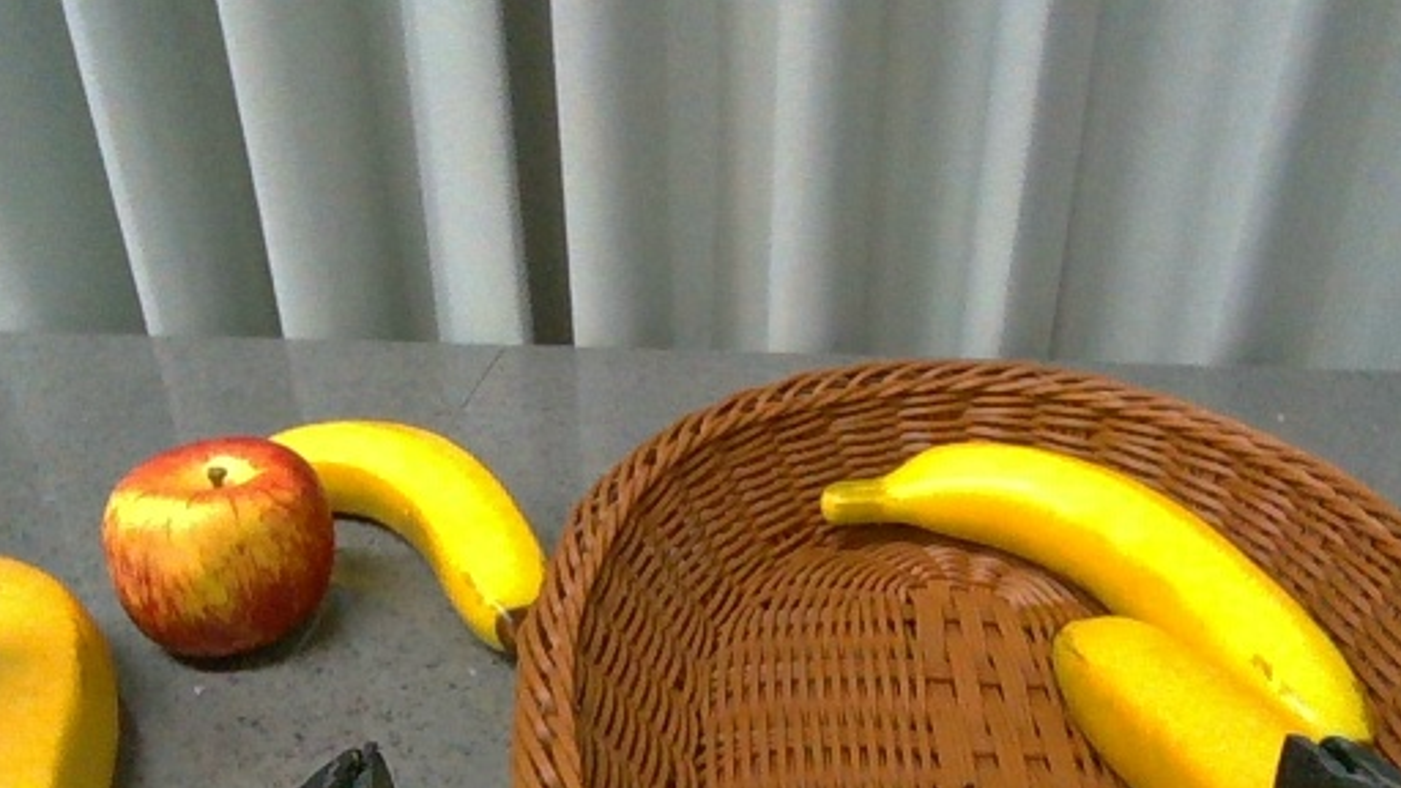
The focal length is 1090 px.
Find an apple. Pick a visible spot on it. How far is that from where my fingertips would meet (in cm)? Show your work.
Where the fingertips would meet: at (799, 769), depth ≈ 10.0 cm
Apple: at (223, 523), depth ≈ 34.5 cm
Forward = object depth − fingertip depth = 34.5 − 10.0 = 24.5 cm
Right of the fingertips ≈ -16.4 cm
Down from the fingertips ≈ -2.3 cm
Total distance = √(forward² + right² + down²) = √(24.5² + (-16.4)² + (-2.3)²) = 29.6 cm
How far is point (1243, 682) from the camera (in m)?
0.30
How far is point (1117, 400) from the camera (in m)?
0.40
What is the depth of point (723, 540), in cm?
39.0
